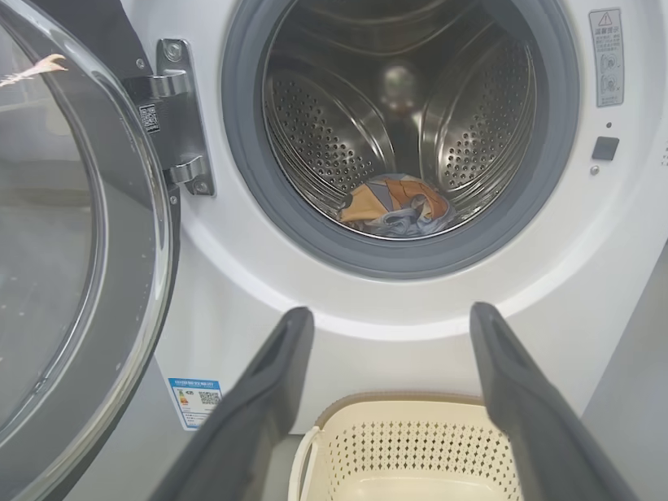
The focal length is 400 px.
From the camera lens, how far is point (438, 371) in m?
0.481

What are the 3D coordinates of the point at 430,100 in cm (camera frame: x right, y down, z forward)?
(16.0, -24.6, 63.2)

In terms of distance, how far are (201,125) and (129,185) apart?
134 millimetres

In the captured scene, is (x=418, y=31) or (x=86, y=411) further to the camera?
(x=418, y=31)

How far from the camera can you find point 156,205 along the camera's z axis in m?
0.248

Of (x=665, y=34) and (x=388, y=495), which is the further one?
(x=388, y=495)

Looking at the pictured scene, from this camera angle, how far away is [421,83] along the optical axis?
2.048ft

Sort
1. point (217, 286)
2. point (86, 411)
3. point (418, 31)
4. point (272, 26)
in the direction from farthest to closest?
point (418, 31), point (217, 286), point (272, 26), point (86, 411)

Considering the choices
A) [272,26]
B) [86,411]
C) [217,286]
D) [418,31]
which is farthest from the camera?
[418,31]

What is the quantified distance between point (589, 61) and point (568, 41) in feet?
0.092

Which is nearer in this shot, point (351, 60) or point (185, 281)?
point (185, 281)

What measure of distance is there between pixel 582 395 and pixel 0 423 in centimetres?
56.7

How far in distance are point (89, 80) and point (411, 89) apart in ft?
1.717

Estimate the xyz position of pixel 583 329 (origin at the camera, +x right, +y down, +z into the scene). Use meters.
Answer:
(0.291, 0.094, 0.421)

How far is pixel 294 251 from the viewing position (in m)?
0.438

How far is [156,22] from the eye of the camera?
33.3cm

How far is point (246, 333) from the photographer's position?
0.481 metres

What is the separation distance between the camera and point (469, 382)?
482 mm

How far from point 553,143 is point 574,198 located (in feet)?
0.215

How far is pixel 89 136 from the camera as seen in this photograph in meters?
0.255

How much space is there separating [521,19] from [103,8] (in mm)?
304

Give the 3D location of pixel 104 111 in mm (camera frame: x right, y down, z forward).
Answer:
(-120, -73, 228)

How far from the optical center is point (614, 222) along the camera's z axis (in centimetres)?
35.7
